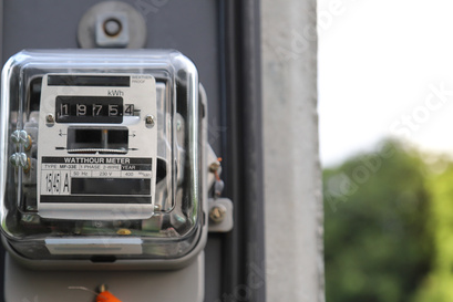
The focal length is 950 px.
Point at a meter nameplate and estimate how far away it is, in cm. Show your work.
Position in the image: (96, 146)
Edges: (92, 218), (102, 74)
Apparent size = √((102 − 92)² + (218 − 74)²) = 144 px
Real size ≈ 8.5 cm
Depth = focal length × real size / apparent size = 950 × 8.5 / 144 = 56.1 cm
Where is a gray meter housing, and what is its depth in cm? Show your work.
Position in the image: (101, 158)
Edges: (81, 50), (123, 267)
Apparent size = √((123 − 81)² + (267 − 50)²) = 221 px
Real size ≈ 13.3 cm
Depth = focal length × real size / apparent size = 950 × 13.3 / 221 = 57.2 cm
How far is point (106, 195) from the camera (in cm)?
55.5
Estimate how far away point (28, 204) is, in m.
0.568
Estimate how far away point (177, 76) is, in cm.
59.2
